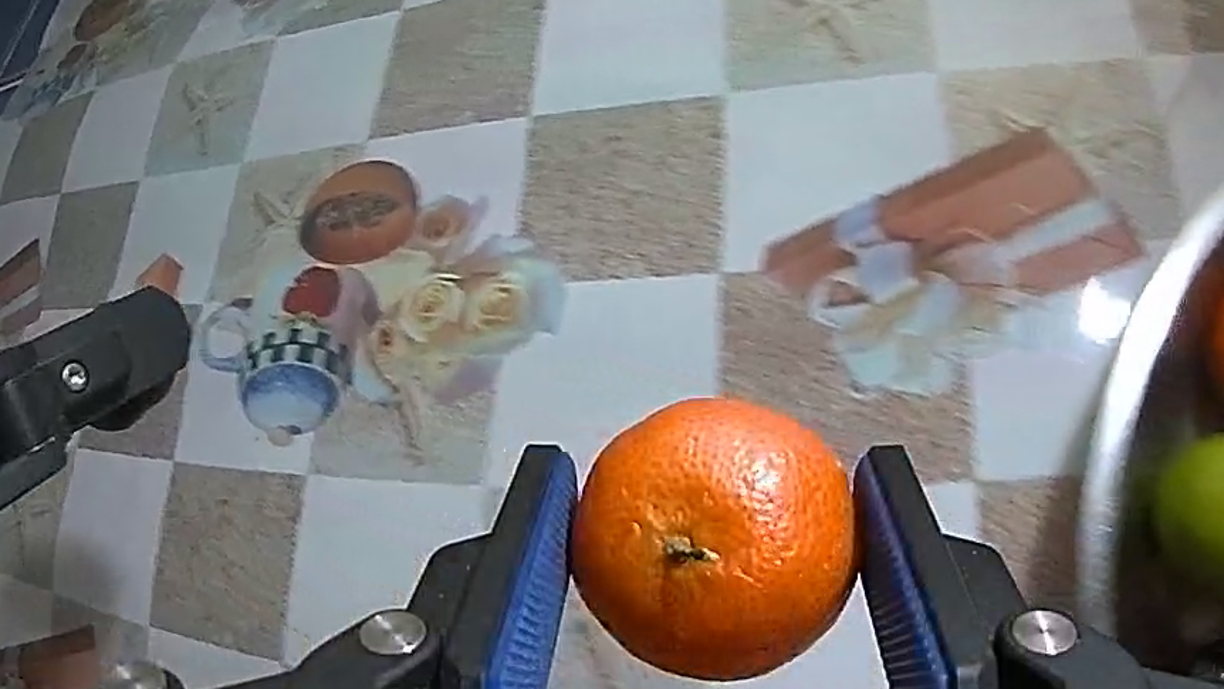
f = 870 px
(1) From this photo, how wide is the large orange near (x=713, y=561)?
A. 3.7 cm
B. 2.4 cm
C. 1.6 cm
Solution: A. 3.7 cm
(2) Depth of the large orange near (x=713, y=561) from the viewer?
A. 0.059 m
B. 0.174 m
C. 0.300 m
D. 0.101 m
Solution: D. 0.101 m
